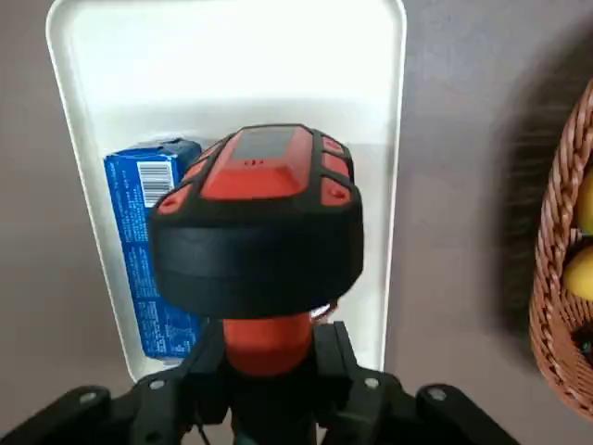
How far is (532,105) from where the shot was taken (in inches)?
10.48

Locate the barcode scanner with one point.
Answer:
(258, 223)

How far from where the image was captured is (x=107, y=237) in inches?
12.91

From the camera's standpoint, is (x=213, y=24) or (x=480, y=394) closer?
(x=213, y=24)

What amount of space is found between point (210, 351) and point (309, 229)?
65 millimetres

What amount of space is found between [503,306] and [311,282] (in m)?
0.312

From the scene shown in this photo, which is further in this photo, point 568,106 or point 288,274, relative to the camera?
point 568,106

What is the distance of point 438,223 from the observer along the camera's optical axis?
0.304m

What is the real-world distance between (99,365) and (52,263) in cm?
12.5

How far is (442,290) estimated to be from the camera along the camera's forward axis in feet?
1.070

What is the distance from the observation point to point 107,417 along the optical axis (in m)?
0.093

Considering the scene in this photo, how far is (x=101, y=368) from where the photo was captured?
39.0 centimetres

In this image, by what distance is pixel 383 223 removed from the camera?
0.306m

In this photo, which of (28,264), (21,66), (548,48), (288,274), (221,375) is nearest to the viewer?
(288,274)

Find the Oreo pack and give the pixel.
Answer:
(145, 269)

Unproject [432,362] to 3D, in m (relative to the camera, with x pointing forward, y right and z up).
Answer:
(0.355, 0.132, -0.136)

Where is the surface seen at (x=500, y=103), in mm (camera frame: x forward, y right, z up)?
(267, 151, 93)

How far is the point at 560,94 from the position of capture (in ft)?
0.860

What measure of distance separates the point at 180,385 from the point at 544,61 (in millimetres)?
308
